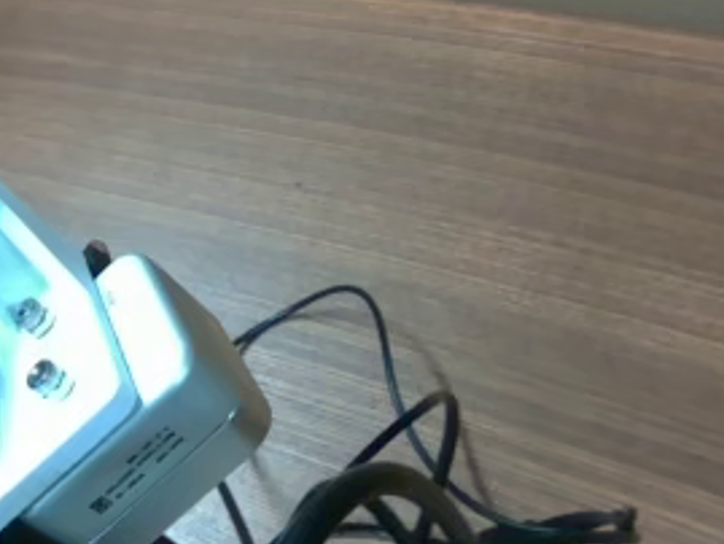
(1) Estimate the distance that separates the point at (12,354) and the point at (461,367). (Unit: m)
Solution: 0.283 meters
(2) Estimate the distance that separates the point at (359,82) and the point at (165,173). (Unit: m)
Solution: 0.122 meters
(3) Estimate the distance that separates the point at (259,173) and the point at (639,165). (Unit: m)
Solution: 0.192 meters
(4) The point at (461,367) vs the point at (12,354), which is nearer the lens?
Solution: the point at (12,354)
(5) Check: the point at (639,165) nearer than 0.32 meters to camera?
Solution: no
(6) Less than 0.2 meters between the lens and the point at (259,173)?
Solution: no
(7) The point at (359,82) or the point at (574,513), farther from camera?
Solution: the point at (359,82)
